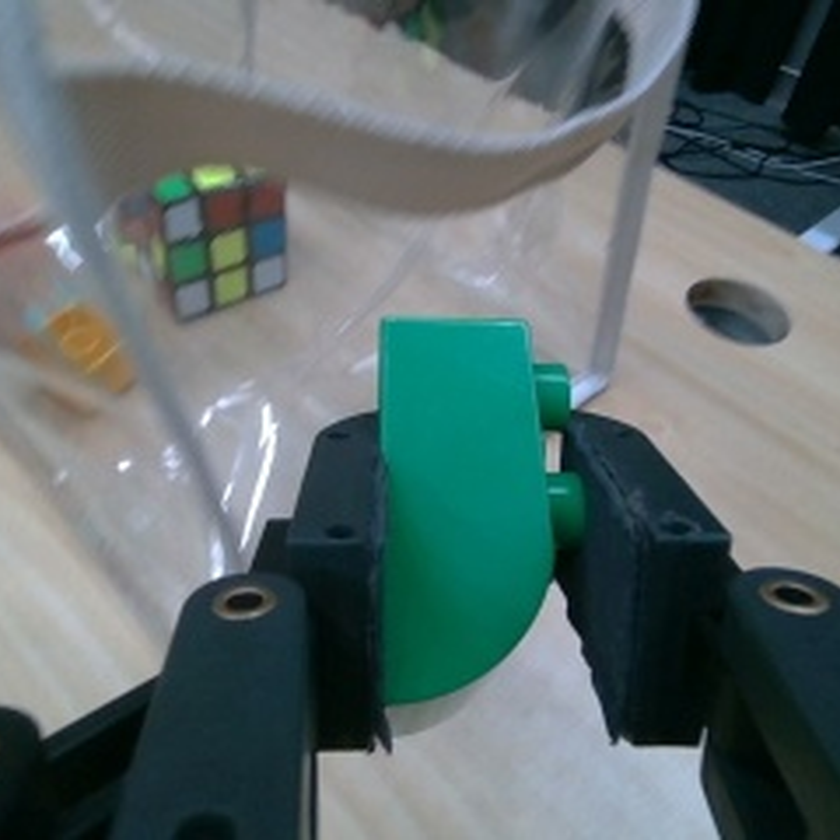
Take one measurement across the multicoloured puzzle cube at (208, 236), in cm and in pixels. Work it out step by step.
True size ~ 5.8 cm
Opposite edges: (146, 259), (284, 209)
Size in pixels = sqrt((284 - 146)**2 + (259 - 209)**2) = 147 px
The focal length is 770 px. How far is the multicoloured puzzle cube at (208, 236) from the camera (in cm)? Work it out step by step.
Depth = focal length * true size / size in pixels = 770 * 5.8 / 147 = 30.4 cm
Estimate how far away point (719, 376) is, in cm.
33.1
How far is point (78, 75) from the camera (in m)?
0.101
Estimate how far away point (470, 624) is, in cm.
8.6
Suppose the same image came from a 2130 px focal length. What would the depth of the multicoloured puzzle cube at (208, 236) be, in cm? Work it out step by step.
Depth = focal length * true size / size in pixels = 2130 * 5.8 / 147 = 84.0 cm
